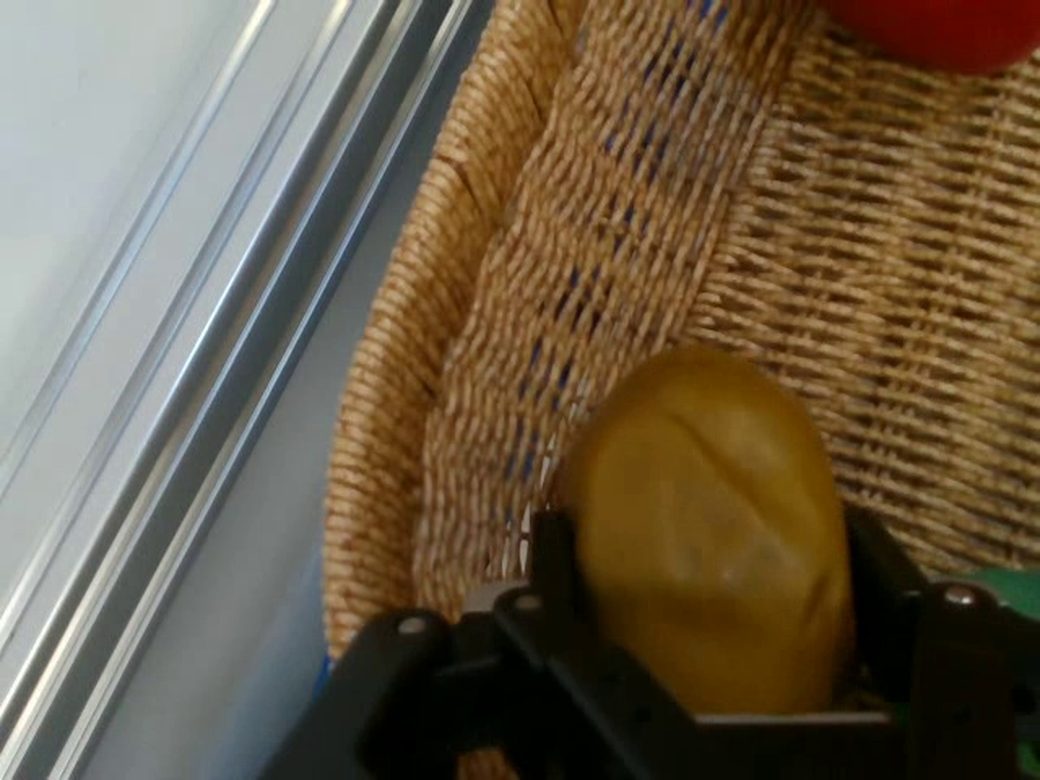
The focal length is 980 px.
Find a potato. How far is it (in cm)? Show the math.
Pixel: (715, 527)
Endpoints: (585, 580), (841, 499)
Span in pixels = √((841 − 585)² + (580 − 499)²) = 269 px
Real span ≈ 4.4 cm
Depth = focal length × real span ÷ span in pixels = 980 × 4.4 ÷ 269 = 16.0 cm
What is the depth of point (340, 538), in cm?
17.7
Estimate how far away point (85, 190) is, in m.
0.350
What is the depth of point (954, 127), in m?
0.236
